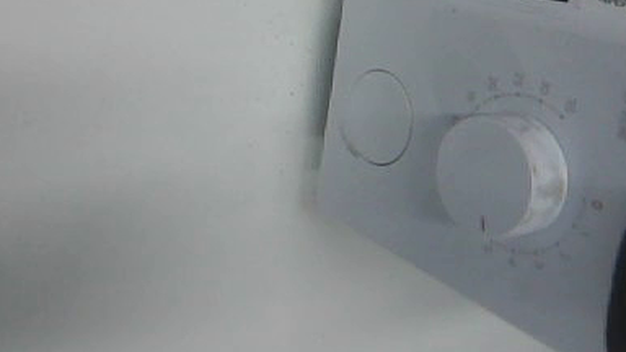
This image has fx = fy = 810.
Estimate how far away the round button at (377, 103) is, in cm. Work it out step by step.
Physical size ≈ 3.5 cm
Endpoints: (377, 70), (377, 165)
Apparent size = 165 - 70 = 95 px
Distance = focal length · physical size / apparent size = 810 · 3.5 / 95 = 29.8 cm
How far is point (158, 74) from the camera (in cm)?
28.4
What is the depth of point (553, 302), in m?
0.24
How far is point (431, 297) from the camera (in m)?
0.41
